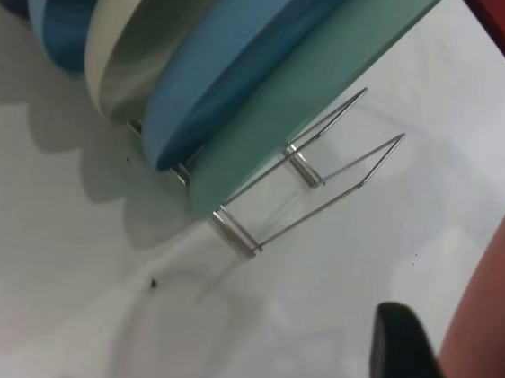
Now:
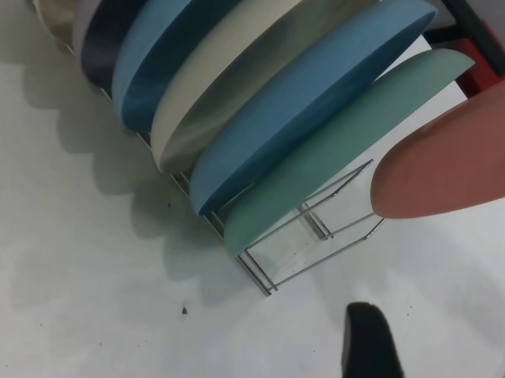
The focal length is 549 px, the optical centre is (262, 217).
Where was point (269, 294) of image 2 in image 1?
[253, 255]
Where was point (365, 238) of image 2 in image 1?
[361, 184]
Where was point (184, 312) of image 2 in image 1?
[153, 284]
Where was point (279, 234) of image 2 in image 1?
[261, 186]
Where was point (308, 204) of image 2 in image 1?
[294, 146]
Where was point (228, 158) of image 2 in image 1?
[177, 98]
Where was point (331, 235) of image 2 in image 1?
[322, 182]
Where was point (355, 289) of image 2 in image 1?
[355, 242]
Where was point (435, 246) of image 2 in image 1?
[442, 185]
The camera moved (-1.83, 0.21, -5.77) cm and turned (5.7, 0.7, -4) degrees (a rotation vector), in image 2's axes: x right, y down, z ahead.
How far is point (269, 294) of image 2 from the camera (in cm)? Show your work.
Same point in image 1: (253, 255)
Lens distortion: small
Corrected for the turn = (253, 255) rotated by (-5.7, -0.7, 4) degrees = (242, 309)
Disparity in x = 242 - 269 = -27 px
Pixels from centre = 242 - 262 = -20 px
Depth = (focal length * move right - pixels from centre * move ahead) / disparity = (549 * (-1.83) - (-20) * (-5.77)) / (-27) = (-1004.67 - 115.4) / (-27) = -1120.07 / (-27) = 41.5 cm
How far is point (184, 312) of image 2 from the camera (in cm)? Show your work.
Same point in image 1: (153, 284)
Lens distortion: small
Corrected for the turn = (153, 284) rotated by (-5.7, -0.7, 4) degrees = (138, 332)
Disparity in x = 138 - 184 = -46 px
Pixels from centre = 138 - 262 = -124 px
Depth = (focal length * move right - pixels from centre * move ahead) / disparity = (549 * (-1.83) - (-124) * (-5.77)) / (-46) = (-1004.67 - 715.48) / (-46) = -1720.15 / (-46) = 37.4 cm
